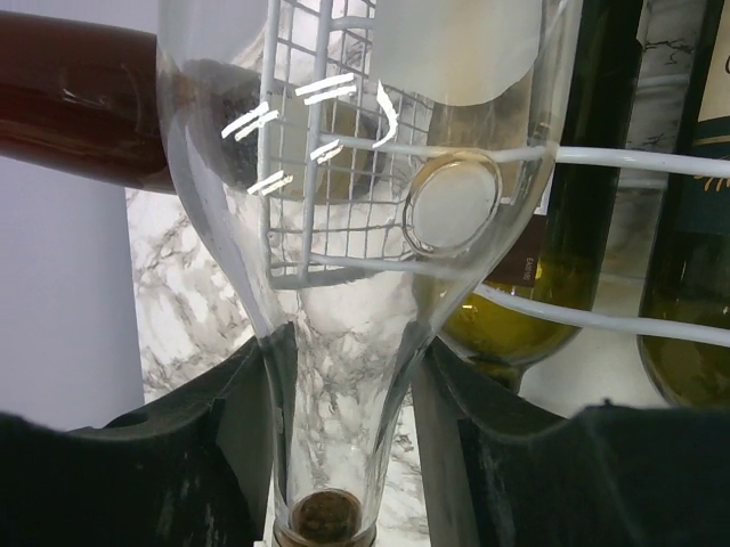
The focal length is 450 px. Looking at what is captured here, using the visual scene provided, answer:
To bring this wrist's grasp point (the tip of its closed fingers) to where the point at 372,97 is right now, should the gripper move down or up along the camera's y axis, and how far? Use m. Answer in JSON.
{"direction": "up", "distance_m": 0.053}

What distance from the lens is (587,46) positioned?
0.477 ft

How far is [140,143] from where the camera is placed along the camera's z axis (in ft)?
0.620

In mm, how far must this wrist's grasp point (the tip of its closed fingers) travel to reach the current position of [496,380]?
76

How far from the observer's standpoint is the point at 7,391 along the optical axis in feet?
1.654

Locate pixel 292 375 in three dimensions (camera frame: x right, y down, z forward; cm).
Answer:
(-1.9, 2.5, 11.2)

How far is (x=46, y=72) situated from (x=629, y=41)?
206 millimetres

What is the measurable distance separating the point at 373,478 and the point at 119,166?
0.553ft

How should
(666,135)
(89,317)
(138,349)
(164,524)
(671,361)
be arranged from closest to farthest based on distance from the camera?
(164,524), (671,361), (666,135), (89,317), (138,349)

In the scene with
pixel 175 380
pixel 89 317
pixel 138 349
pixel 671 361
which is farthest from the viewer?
pixel 138 349

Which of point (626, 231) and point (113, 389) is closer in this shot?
point (626, 231)

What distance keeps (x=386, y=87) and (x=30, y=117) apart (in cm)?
15.4

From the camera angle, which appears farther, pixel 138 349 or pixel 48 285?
pixel 138 349

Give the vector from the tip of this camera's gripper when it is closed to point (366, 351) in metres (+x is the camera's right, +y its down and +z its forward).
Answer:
(0.005, -0.001, -0.040)

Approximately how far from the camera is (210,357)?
0.460 meters

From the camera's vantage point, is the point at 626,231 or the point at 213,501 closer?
the point at 213,501

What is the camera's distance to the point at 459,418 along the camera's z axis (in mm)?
73

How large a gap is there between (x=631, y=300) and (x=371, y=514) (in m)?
0.158

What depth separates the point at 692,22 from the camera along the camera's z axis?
18.4 cm

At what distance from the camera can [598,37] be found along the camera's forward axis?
145 millimetres

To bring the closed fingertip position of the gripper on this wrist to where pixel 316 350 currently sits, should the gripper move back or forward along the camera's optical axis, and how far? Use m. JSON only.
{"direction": "back", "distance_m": 0.040}

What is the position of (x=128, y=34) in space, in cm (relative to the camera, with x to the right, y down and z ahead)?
(-10.1, -10.2, 18.7)

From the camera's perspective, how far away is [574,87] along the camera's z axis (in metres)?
0.148

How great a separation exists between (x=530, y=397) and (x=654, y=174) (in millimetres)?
126

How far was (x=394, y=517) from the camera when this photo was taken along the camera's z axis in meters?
0.312

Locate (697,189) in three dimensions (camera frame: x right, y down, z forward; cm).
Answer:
(9.8, -2.6, 13.2)

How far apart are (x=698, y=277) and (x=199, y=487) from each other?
148 mm
